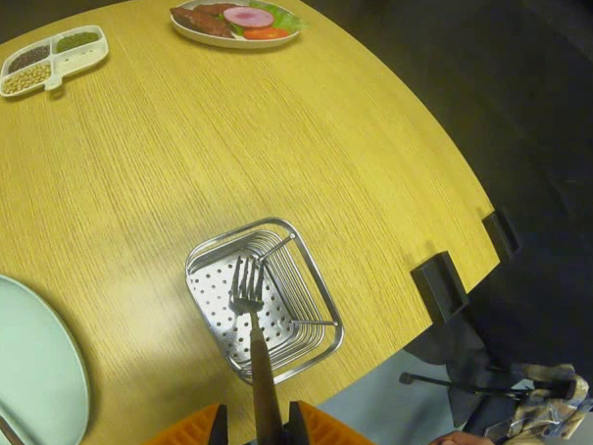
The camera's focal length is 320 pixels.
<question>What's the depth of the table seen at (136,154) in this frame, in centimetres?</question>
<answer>Looks like 29.2 centimetres.</answer>
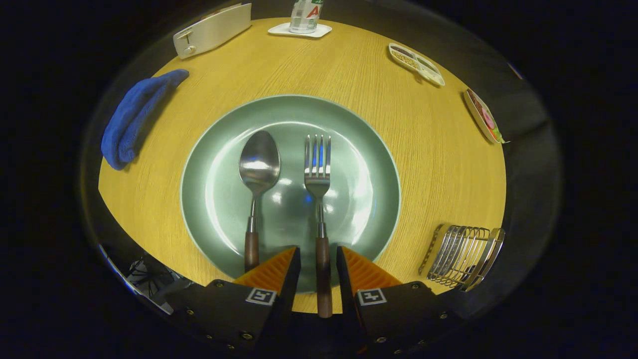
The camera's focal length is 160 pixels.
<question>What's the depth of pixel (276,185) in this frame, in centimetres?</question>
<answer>Looks like 14.7 centimetres.</answer>
